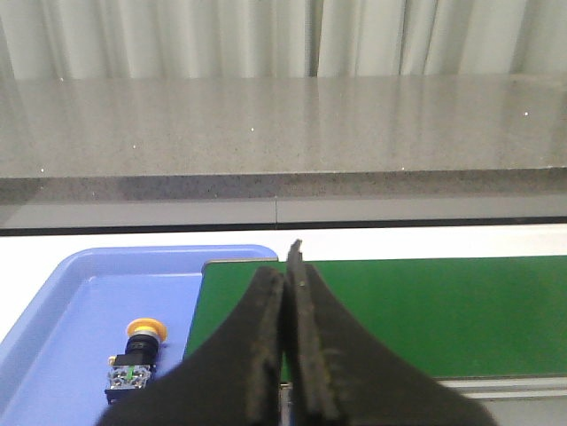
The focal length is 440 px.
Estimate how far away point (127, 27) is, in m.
1.04
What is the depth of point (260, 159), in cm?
62.2
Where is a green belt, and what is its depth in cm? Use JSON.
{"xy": [425, 311], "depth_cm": 38.8}
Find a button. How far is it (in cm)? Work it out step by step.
Location: (135, 358)
Opposite edges: (113, 355), (155, 369)
Size in pixels = √((155 − 113)² + (369 − 355)²) = 44 px
Physical size ≈ 3.8 cm
Depth = focal length × physical size ÷ size in pixels = 440 × 3.8 ÷ 44 = 38.0 cm
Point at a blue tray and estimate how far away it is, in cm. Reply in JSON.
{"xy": [53, 320], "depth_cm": 45.7}
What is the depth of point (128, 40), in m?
1.05
